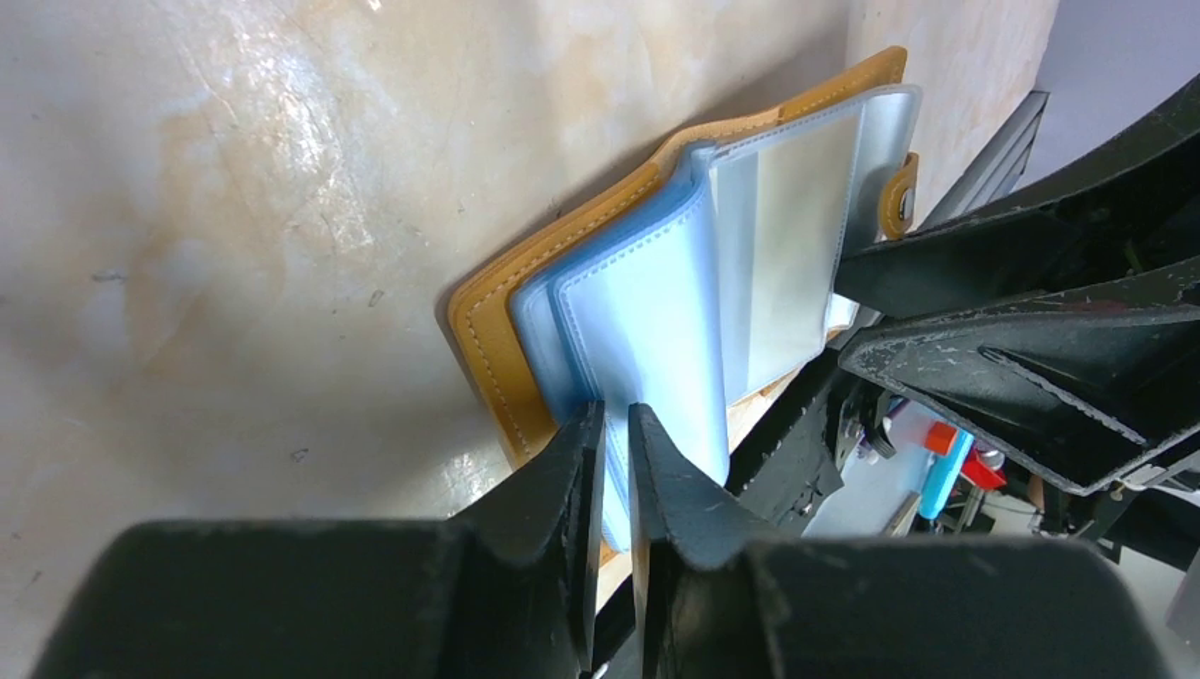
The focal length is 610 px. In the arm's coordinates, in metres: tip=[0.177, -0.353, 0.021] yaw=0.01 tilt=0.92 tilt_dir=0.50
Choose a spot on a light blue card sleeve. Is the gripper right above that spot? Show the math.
Light blue card sleeve: at (644, 326)
Going straight down, the gripper lands at: (579, 403)
Gap right in the image ≈ 0.007 m
Gap up in the image ≈ 0.024 m
Image right, in the arm's axes = (cos(yaw), sin(yaw)) = (cos(0.01), sin(0.01)) = (1.000, 0.010)
Image up, in the arm's axes = (-sin(yaw), cos(yaw)) = (-0.010, 1.000)
Move = gap right × image right + gap up × image up = 0.007 × (1.000, 0.010) + 0.024 × (-0.010, 1.000) = (0.007, 0.024) m
Goal = tip + move = (0.177, -0.353) + (0.007, 0.024) = (0.184, -0.329) m
Length of the move = √(0.007² + 0.024²) = 0.025 m
Lined up (within 0.02 m)? 0.025 ≥ 0.02, so no
